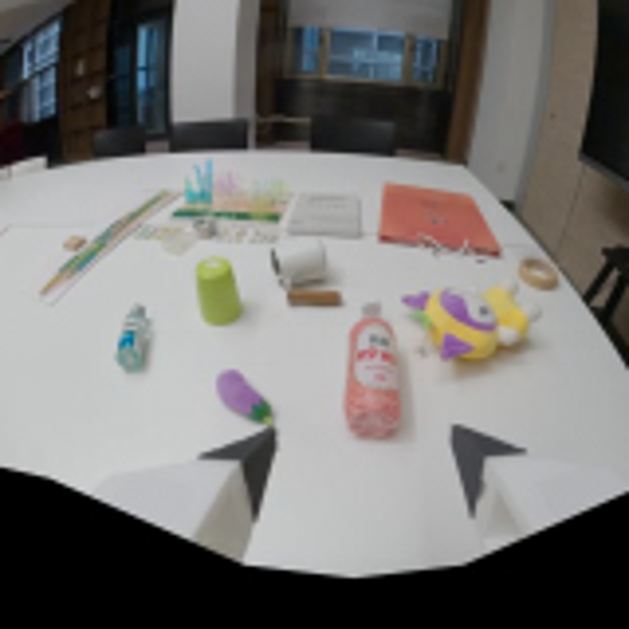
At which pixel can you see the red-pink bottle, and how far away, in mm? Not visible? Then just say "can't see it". column 375, row 371, 389 mm
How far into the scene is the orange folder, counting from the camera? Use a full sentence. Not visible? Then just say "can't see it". From the viewpoint of this photo, the orange folder is 830 mm away.
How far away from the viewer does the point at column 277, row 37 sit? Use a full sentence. The point at column 277, row 37 appears at a camera distance of 3382 mm.
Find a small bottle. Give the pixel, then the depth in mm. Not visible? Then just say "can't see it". column 135, row 340, 458 mm
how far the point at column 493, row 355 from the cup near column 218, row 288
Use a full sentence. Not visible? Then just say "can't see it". Between the point at column 493, row 355 and the cup near column 218, row 288, the distance is 434 mm.
